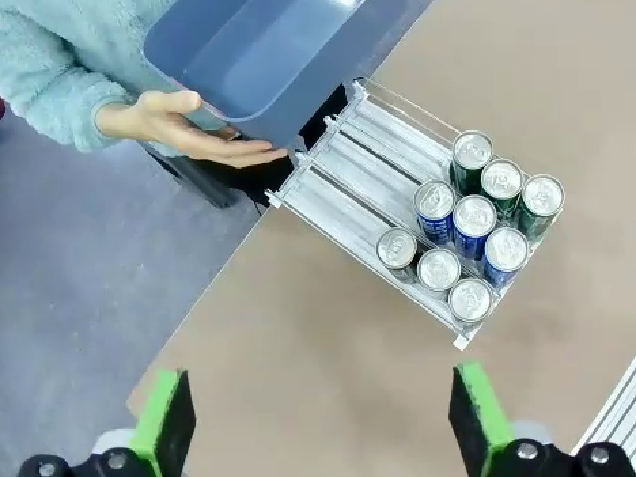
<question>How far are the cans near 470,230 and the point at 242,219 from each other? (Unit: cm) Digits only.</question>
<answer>134.3</answer>
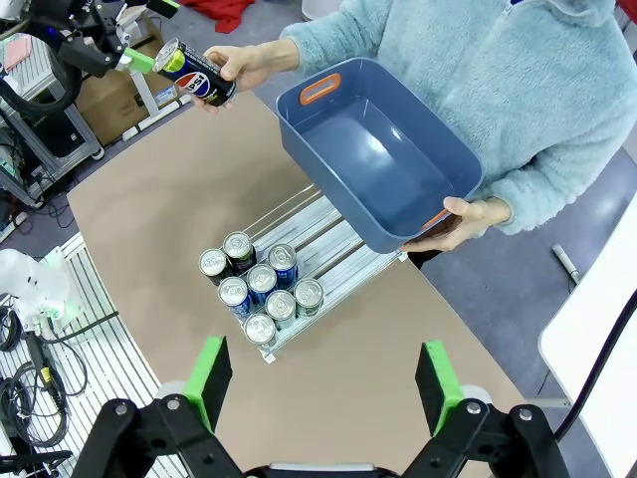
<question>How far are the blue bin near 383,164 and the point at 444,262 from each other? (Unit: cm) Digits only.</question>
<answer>134.7</answer>
